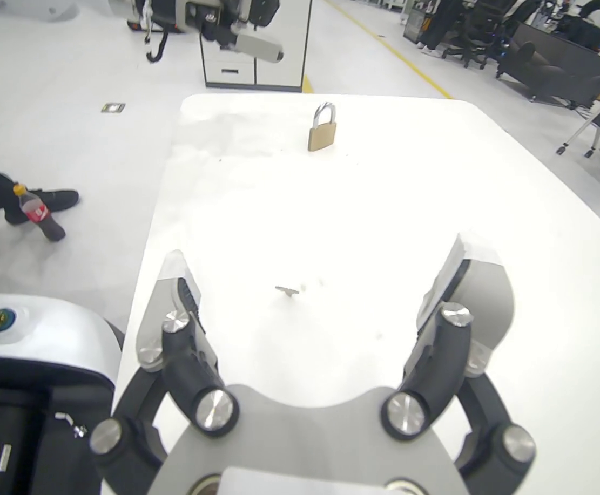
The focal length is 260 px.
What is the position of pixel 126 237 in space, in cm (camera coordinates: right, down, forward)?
(-68.6, -4.1, 100.2)

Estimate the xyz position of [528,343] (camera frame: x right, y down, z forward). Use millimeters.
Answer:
(208, 87, 226)

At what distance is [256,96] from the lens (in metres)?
0.45

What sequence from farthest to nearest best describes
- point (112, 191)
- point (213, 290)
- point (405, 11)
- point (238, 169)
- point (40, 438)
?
point (405, 11)
point (112, 191)
point (40, 438)
point (238, 169)
point (213, 290)

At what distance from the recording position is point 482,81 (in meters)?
2.73

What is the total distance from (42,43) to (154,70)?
1377mm

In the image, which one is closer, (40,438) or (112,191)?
(40,438)

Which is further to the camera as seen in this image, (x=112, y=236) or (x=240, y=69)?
(x=240, y=69)

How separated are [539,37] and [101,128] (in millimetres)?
4088

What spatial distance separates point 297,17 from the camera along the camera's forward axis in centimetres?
167.1

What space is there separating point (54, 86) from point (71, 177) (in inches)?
45.55

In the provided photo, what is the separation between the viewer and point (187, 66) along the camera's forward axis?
2.05m

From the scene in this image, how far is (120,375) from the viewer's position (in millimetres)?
181

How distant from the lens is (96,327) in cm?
50.5

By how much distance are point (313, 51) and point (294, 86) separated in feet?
3.56

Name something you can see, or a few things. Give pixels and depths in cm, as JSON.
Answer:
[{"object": "brass padlock", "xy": [322, 130], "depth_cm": 35.2}, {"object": "small key", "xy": [288, 290], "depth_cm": 23.2}]

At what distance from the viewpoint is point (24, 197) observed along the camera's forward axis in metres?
0.80

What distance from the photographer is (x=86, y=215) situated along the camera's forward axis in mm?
1044
